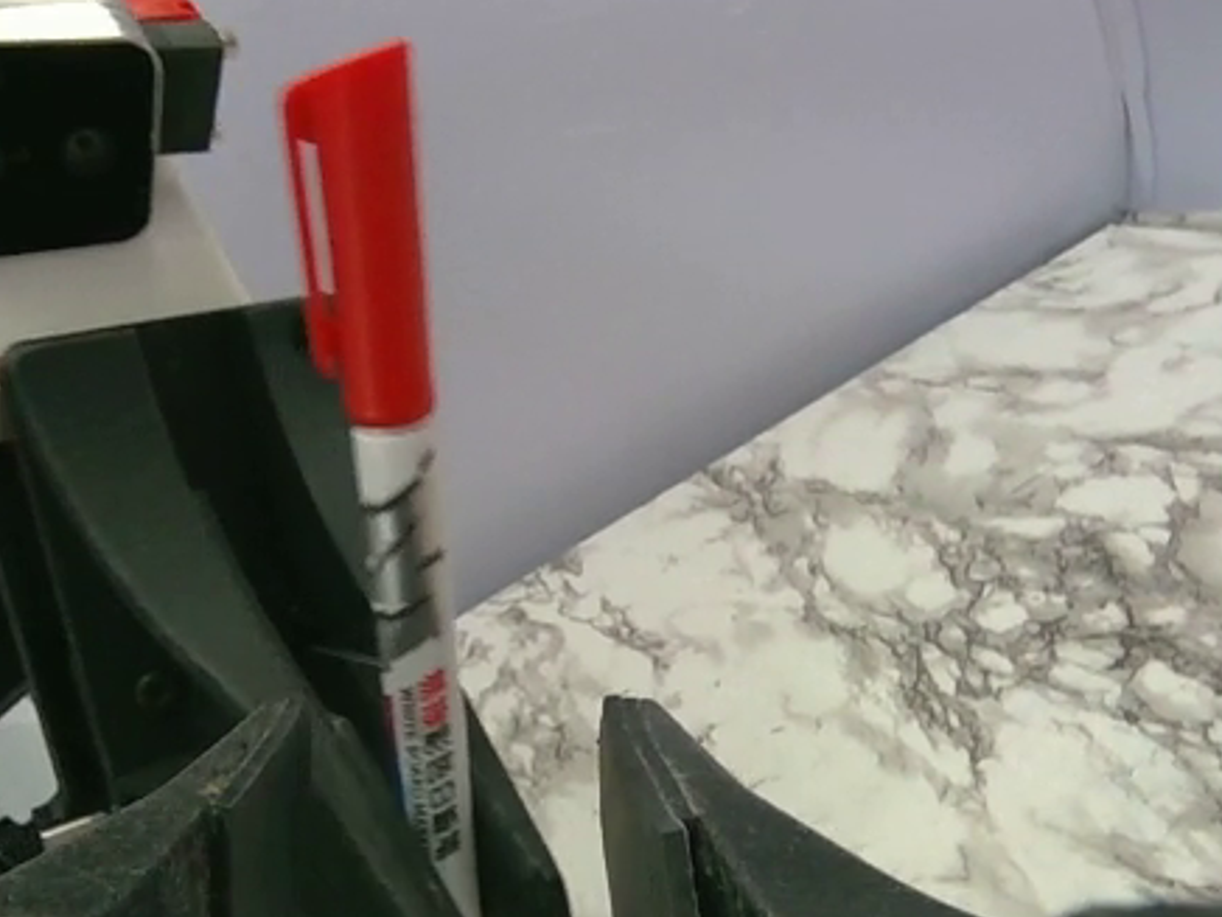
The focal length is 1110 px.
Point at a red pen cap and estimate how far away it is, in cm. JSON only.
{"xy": [348, 110], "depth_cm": 11.8}
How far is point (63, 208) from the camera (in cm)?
19.2
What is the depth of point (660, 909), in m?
0.095
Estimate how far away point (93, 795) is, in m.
0.206
